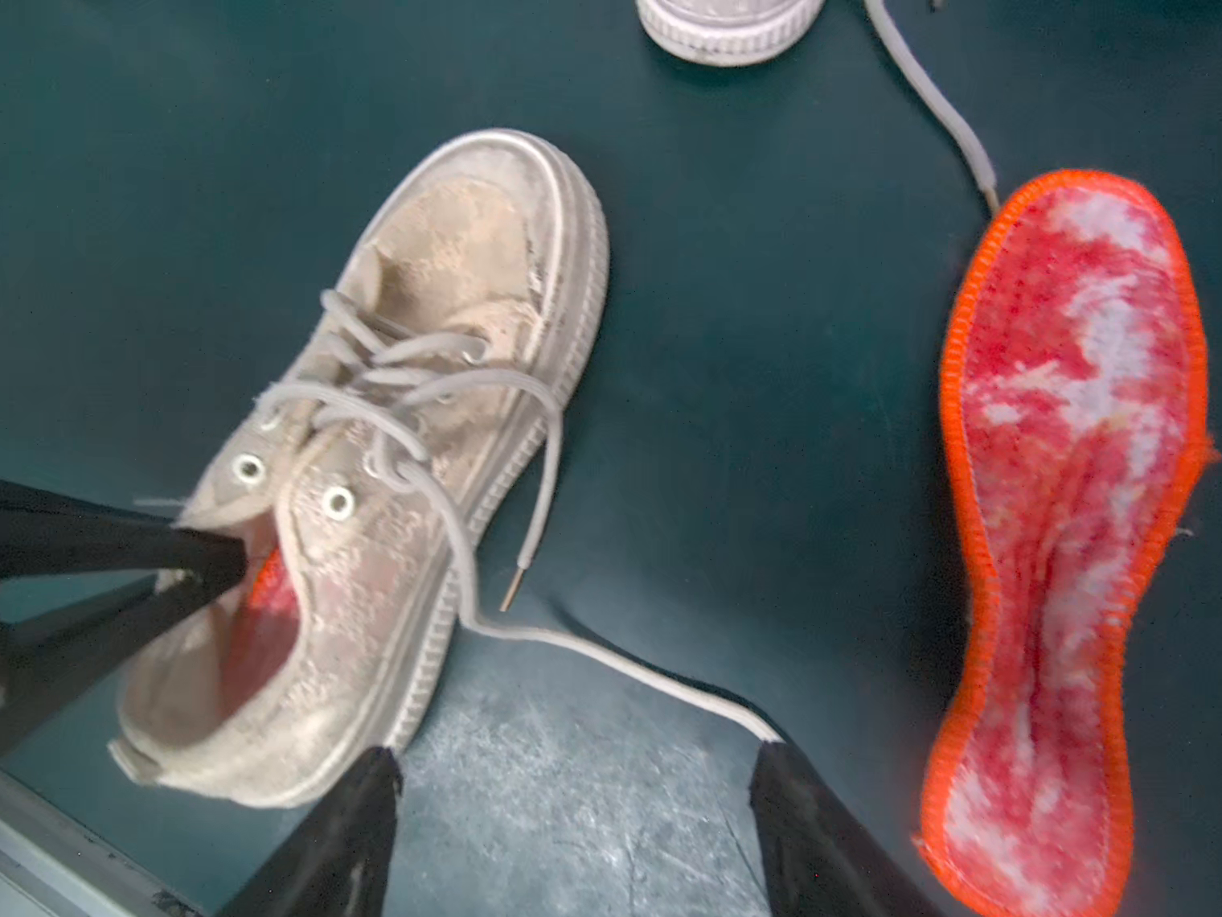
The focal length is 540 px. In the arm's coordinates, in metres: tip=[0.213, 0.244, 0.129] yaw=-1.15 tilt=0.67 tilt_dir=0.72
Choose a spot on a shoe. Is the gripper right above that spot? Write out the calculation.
Shoe: pixel (358, 480)
Spot straight below the gripper: (638, 677)
Offset right in the picture ~ -0.083 m
Offset up in the picture ~ 0.062 m
Picture right, in the arm's axes = (cos(yaw), sin(yaw)) = (cos(-1.15), sin(-1.15)) = (0.408, -0.913)
Picture up, in the arm's axes = (-sin(yaw), cos(yaw)) = (0.913, 0.408)
Move = offset right * picture right + offset up * picture up = -0.083 * (0.408, -0.913) + 0.062 * (0.913, 0.408) = (0.023, 0.101) m
New position = tip + move = (0.213, 0.244) + (0.023, 0.101) = (0.236, 0.345) m
Length of the move = sqrt(0.023**2 + 0.101**2) = 0.104 m
Lined up (within 0.02 m)? 0.104 >= 0.02, so no
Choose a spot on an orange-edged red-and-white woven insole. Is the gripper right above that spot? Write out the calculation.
Orange-edged red-and-white woven insole: pixel (1072, 367)
Spot straight below the gripper: (638, 677)
Offset right in the picture ~ 0.151 m
Offset up in the picture ~ 0.102 m
Picture right, in the arm's axes = (cos(yaw), sin(yaw)) = (cos(-1.15), sin(-1.15)) = (0.408, -0.913)
Picture up, in the arm's axes = (-sin(yaw), cos(yaw)) = (0.913, 0.408)
Move = offset right * picture right + offset up * picture up = 0.151 * (0.408, -0.913) + 0.102 * (0.913, 0.408) = (0.155, -0.096) m
New position = tip + move = (0.213, 0.244) + (0.155, -0.096) = (0.368, 0.148) m
Length of the move = sqrt(0.155**2 + (-0.096)**2) = 0.182 m
Lined up (within 0.02 m)? 0.182 >= 0.02, so no
